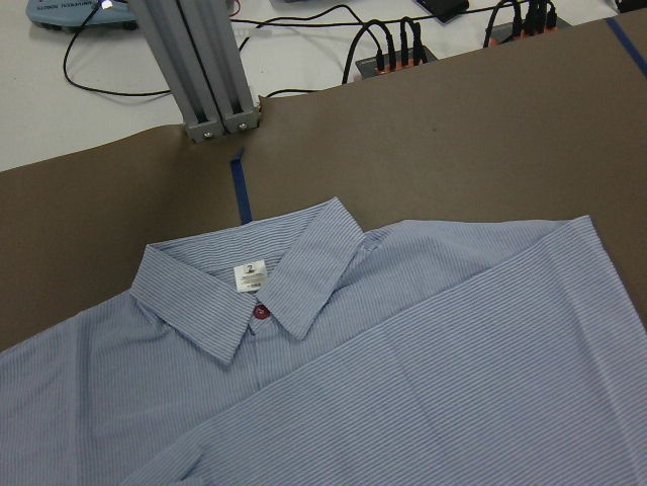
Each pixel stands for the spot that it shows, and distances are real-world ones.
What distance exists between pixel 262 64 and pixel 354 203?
0.32m

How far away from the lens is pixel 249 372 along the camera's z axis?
34.7 cm

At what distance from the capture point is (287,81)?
60.8 centimetres

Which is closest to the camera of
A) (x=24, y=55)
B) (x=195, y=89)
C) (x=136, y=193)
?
(x=195, y=89)

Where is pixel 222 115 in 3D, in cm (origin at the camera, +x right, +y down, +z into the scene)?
(-9.1, -11.2, 41.8)

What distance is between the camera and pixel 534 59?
459 mm

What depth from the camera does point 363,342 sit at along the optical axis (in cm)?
35.0

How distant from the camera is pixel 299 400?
334 millimetres

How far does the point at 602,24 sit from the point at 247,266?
0.43 m

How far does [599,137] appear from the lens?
41.6 centimetres

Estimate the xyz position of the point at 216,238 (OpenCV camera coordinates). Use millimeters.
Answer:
(-91, -3, 395)

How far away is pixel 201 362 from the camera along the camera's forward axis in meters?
0.35

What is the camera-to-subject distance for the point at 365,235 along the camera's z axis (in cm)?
38.6

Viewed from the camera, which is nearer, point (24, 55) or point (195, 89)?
point (195, 89)

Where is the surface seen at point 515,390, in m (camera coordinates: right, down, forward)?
(0.134, 0.105, 0.329)

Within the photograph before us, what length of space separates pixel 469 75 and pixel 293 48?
0.898 feet

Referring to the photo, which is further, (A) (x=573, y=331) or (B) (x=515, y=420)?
(A) (x=573, y=331)

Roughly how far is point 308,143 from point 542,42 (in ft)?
0.85

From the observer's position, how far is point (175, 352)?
0.36 metres

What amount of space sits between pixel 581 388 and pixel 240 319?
0.25 metres

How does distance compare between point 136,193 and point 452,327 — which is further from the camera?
point 136,193

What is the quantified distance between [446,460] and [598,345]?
0.14m

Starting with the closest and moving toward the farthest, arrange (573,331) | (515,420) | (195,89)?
(515,420), (573,331), (195,89)
